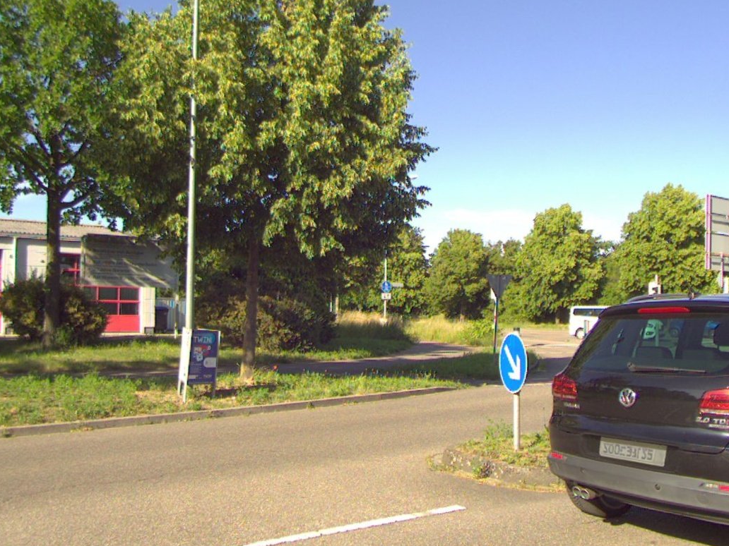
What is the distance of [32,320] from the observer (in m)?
19.0

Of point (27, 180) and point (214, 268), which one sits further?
point (214, 268)

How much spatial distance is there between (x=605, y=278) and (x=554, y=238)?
6242mm

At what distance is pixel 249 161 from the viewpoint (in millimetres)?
12231

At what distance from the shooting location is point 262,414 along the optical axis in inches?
412

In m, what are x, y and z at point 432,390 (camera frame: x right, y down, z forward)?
(1.37, 2.30, 14.20)

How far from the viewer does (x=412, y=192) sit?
47.2 feet

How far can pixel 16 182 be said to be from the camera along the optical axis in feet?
60.6

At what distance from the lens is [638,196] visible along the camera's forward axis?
2586 inches

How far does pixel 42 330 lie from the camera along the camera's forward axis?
18653 mm

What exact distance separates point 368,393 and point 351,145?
4.52 m

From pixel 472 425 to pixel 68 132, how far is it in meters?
14.8

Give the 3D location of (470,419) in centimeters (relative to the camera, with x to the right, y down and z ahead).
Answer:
(149, 202, 998)

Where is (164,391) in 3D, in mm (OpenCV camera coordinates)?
(-3403, 1928, 11518)

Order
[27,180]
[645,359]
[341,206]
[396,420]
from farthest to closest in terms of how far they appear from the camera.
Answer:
[27,180]
[341,206]
[396,420]
[645,359]

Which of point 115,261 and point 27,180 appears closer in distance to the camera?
point 27,180

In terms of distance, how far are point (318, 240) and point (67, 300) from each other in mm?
9808

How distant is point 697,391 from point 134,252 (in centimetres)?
2066

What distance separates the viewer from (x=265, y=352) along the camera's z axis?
20.2 m

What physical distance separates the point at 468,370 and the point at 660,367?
14821 mm

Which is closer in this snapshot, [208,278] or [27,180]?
[27,180]

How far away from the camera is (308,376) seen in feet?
47.2

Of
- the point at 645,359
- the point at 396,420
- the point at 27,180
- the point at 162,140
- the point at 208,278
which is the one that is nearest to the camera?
the point at 645,359
